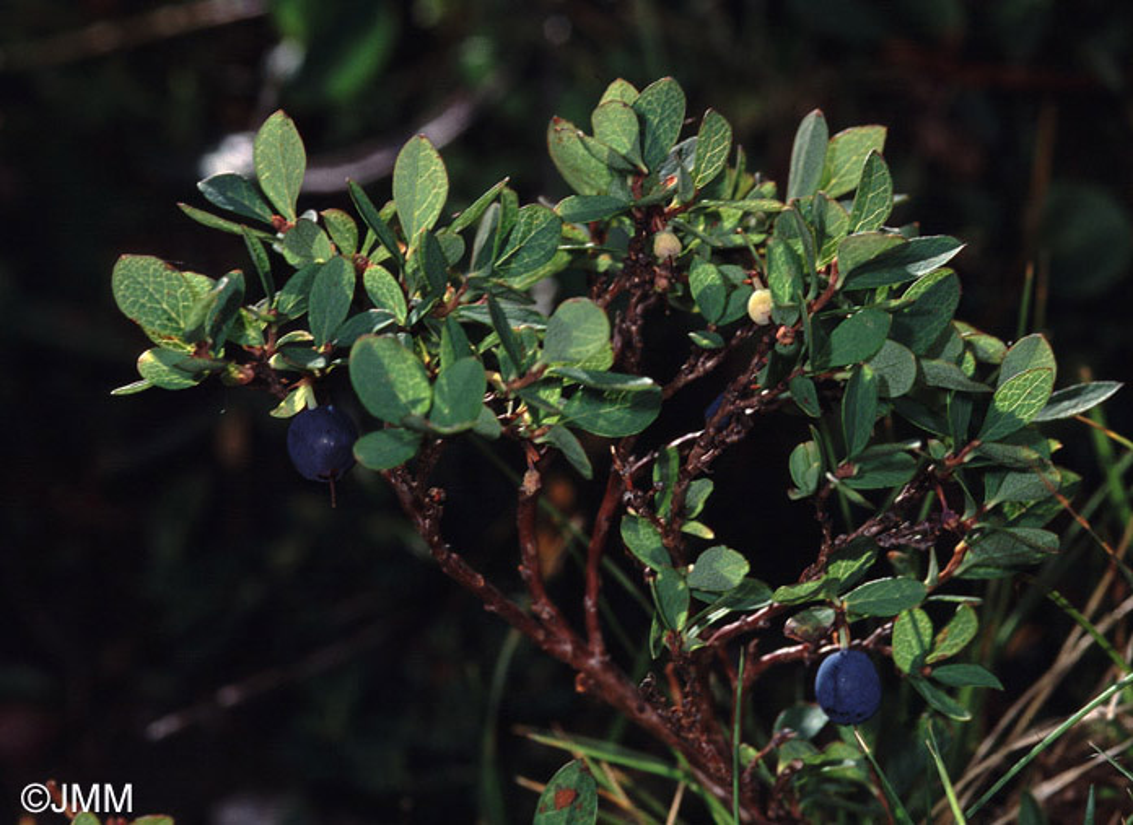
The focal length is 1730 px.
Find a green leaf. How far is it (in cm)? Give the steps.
Location: (901, 262)
Edge pixels: (844, 280), (962, 244)
Size in pixels = sqrt((962 - 844)^2 + (280 - 244)^2) = 123 px
Actual size ≈ 1.4 cm
Depth = focal length * actual size / size in pixels = 1730 * 1.4 / 123 = 19.7 cm
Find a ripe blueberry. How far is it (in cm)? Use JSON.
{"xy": [847, 687], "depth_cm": 20.2}
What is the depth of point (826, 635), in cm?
21.2
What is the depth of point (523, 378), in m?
0.19
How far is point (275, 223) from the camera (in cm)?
20.3
